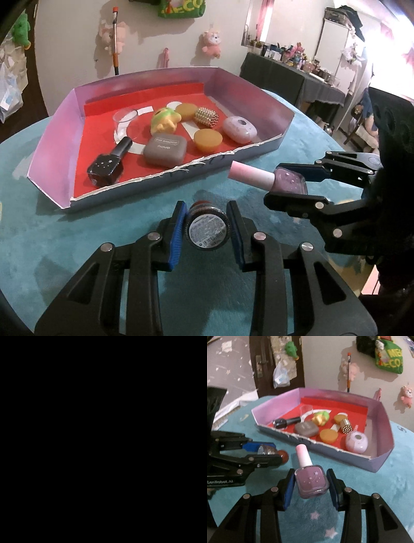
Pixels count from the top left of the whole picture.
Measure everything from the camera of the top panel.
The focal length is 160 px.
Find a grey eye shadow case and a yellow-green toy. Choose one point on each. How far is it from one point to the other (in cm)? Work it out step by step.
Grey eye shadow case: pixel (165, 151), depth ≈ 17.6 cm
Yellow-green toy: pixel (165, 120), depth ≈ 20.3 cm
Difference across the image ≈ 4.5 cm
Depth difference = 20.3 − 17.6 = 2.7 cm
Distance = √(difference across the image² + depth difference²) = √(4.5² + 2.7²) = 5.2 cm
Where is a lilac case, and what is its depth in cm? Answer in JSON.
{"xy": [239, 125], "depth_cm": 22.1}
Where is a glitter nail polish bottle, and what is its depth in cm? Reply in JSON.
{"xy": [208, 229], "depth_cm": 9.7}
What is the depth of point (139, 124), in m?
0.240
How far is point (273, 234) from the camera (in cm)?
14.3
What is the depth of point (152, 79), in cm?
27.1
